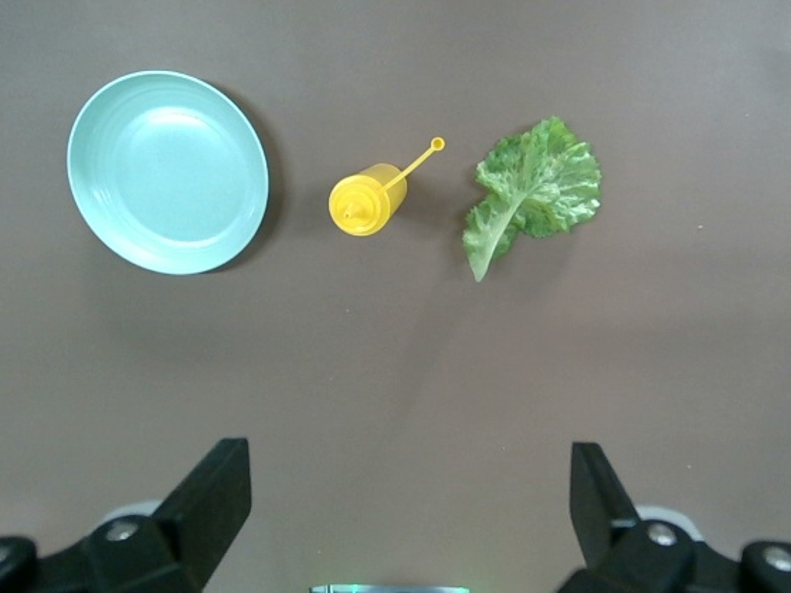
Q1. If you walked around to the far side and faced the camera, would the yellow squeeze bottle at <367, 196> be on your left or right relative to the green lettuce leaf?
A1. right

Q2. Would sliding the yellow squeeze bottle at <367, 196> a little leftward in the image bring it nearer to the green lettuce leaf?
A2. no

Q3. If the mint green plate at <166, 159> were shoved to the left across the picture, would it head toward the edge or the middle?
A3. the edge

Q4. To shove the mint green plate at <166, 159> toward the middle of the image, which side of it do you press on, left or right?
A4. left

